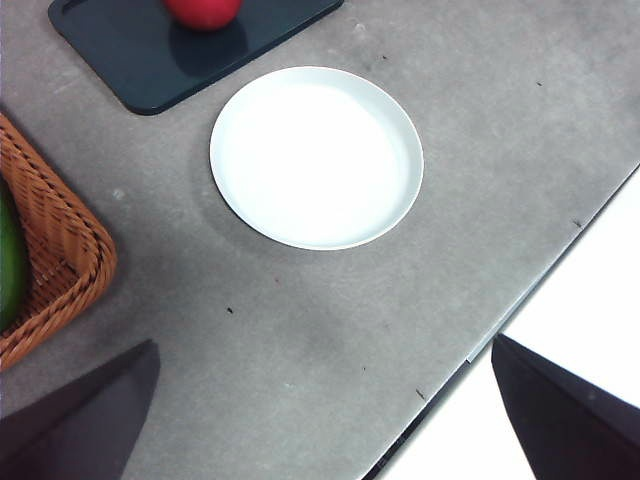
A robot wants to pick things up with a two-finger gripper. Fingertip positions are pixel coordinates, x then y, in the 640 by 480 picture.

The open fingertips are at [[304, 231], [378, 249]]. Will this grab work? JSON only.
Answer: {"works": false, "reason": "slips"}

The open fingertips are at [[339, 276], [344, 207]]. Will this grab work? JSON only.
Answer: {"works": true}

